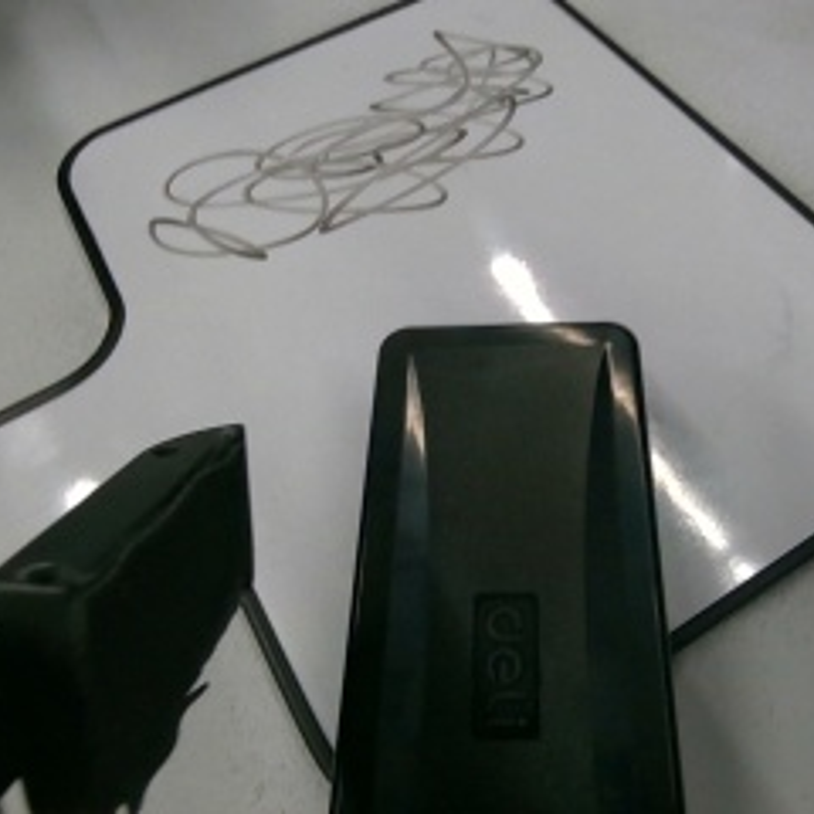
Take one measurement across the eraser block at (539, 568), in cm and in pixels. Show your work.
Real span ~ 4.8 cm
Opposite edges: (357, 568), (659, 568)
Apparent span = 659 - 357 = 302 px
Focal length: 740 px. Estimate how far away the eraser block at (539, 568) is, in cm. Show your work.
Distance from the camera = focal length * real span / apparent span = 740 * 4.8 / 302 = 11.8 cm
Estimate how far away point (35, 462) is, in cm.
16.4
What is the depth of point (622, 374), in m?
0.132
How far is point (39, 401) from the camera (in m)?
0.172
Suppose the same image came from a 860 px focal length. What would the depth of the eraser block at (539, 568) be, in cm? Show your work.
Distance from the camera = focal length * real span / apparent span = 860 * 4.8 / 302 = 13.7 cm
